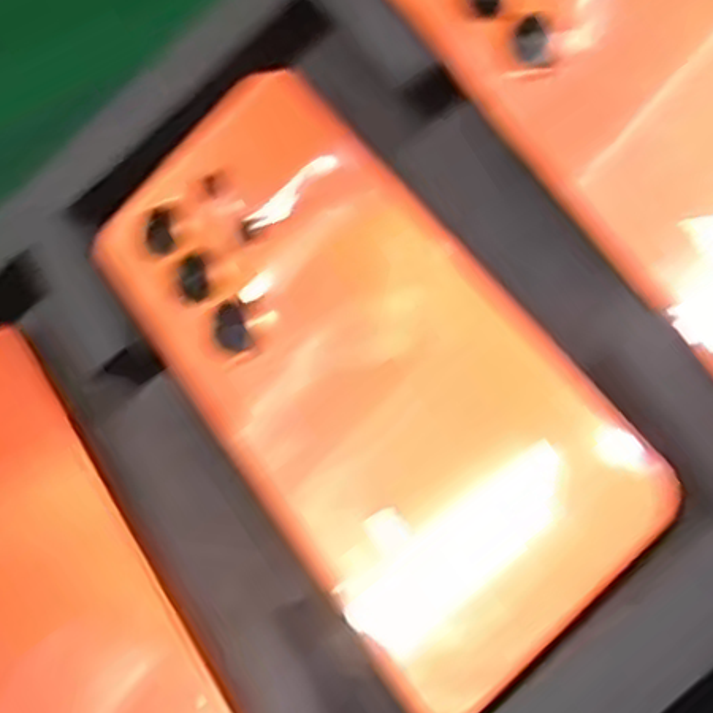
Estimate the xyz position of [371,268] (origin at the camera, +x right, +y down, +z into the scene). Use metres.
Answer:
(0.004, -0.024, 0.259)

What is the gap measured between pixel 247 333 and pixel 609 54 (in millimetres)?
123

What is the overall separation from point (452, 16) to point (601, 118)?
0.172 ft

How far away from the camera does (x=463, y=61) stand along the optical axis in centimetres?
25.0

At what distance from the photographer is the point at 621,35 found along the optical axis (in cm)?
23.3

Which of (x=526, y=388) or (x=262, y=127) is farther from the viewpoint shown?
(x=262, y=127)

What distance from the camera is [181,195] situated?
0.948ft

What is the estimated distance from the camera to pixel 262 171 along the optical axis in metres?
0.280

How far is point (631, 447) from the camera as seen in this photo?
8.76 inches

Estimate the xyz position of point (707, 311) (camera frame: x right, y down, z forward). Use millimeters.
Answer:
(82, -10, 218)

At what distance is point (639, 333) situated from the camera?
0.727ft

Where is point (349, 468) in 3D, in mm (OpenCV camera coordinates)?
(-1, 27, 254)

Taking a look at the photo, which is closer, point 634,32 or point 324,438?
point 634,32

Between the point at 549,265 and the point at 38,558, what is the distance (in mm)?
166

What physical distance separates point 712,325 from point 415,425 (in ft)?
0.254

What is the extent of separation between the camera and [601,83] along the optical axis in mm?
235

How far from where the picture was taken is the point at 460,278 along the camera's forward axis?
24.7 cm

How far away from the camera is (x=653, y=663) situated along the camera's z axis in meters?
0.207

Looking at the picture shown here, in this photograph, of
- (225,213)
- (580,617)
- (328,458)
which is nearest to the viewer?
(580,617)

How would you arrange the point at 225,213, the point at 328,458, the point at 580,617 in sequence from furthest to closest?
the point at 225,213 > the point at 328,458 > the point at 580,617

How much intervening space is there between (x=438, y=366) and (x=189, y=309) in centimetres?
7.7

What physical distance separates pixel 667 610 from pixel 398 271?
4.11 inches

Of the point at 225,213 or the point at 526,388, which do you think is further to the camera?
the point at 225,213
